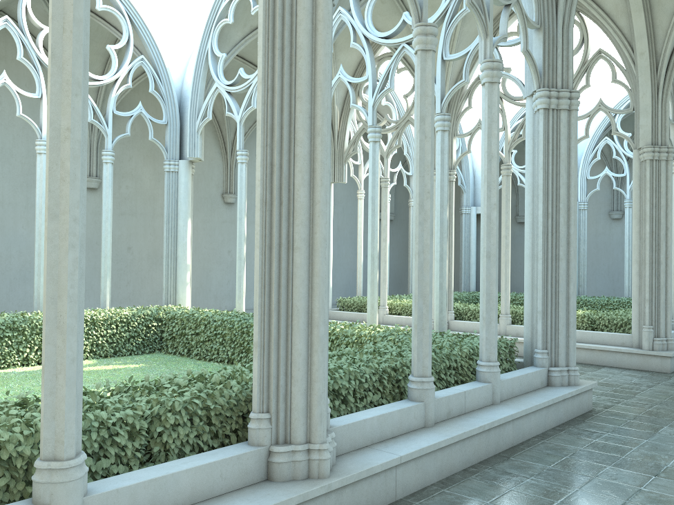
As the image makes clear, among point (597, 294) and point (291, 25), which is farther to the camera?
point (597, 294)

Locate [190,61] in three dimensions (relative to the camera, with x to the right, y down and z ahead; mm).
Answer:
(-3431, -4485, 14443)

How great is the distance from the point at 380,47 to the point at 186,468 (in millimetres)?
13882

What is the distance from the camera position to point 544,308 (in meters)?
7.62

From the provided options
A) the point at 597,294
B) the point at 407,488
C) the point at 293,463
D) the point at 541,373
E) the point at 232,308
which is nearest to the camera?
the point at 293,463

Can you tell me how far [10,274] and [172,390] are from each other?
40.7 feet

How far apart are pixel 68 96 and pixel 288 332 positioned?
202 centimetres

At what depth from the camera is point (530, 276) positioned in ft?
26.0

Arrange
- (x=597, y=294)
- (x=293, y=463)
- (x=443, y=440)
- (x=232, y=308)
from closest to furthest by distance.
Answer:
(x=293, y=463)
(x=443, y=440)
(x=232, y=308)
(x=597, y=294)

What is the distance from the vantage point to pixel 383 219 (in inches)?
608

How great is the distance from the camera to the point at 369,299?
978 centimetres

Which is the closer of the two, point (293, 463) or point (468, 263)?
point (293, 463)

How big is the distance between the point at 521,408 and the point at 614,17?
27.5ft

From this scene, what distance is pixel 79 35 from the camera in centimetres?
320

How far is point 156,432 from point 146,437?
121 mm

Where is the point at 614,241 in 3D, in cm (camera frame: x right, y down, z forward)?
(1083, -42, 2384)

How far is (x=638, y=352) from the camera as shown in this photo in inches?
434

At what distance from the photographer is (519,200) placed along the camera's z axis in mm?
26262

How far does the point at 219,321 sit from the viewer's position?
10.7m

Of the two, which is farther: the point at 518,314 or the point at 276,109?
the point at 518,314

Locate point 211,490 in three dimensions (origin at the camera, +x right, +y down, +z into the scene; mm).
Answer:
(-779, 1480, 3805)

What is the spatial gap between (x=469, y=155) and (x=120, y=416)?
70.9 feet

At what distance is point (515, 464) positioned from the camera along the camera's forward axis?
18.5 ft
